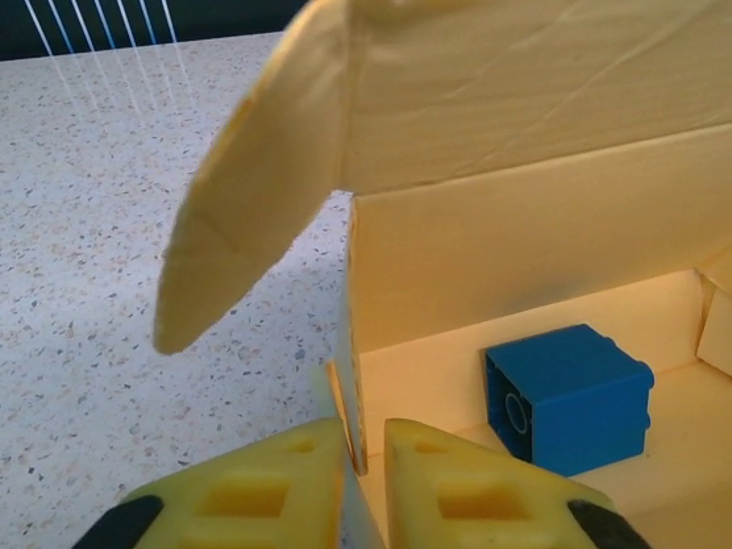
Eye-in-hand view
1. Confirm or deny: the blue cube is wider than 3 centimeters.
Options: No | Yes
Yes
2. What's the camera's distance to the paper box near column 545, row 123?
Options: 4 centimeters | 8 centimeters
8 centimeters
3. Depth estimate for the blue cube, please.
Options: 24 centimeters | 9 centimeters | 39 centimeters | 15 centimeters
15 centimeters
